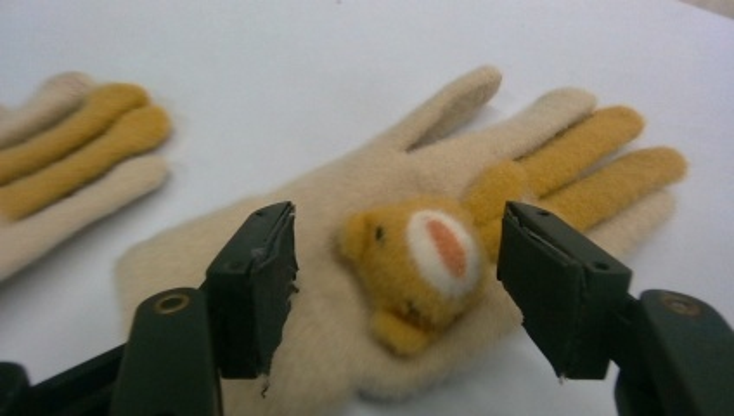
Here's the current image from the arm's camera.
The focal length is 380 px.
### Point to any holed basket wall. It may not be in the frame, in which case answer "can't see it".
can't see it

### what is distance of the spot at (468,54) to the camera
0.195 metres

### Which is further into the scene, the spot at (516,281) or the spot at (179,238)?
The spot at (179,238)

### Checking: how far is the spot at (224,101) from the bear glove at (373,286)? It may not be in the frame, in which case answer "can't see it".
0.118 metres

